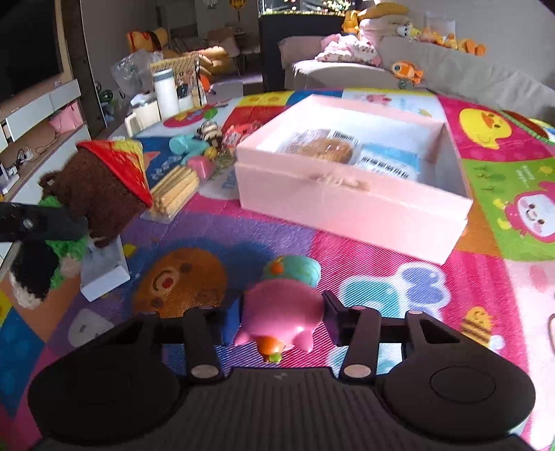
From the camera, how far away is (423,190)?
0.516 feet

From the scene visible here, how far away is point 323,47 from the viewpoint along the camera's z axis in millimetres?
1612

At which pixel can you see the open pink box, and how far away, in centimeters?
(350, 205), 19.2 centimeters

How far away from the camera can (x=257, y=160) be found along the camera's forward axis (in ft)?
0.67

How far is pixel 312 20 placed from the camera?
5.316ft

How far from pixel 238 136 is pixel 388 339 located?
291 millimetres

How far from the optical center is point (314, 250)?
0.686 feet

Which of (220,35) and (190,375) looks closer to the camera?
(190,375)

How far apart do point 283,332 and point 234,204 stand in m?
0.17

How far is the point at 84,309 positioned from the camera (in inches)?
6.64

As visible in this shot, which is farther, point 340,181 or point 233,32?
point 233,32

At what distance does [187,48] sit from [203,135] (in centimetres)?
440.6

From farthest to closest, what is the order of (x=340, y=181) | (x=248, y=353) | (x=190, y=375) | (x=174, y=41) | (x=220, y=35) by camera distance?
(x=174, y=41) > (x=220, y=35) > (x=340, y=181) > (x=248, y=353) > (x=190, y=375)

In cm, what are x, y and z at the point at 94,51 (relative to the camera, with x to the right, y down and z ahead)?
(-212.4, -207.8, 178.3)

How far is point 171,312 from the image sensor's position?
17.2cm

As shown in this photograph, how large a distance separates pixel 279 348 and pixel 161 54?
1338 millimetres

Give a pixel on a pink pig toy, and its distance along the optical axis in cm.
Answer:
(281, 309), 11.0 cm

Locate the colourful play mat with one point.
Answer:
(382, 278)

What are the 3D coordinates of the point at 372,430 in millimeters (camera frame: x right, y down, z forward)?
(18, 38, 37)

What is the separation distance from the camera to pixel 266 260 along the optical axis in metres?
0.20
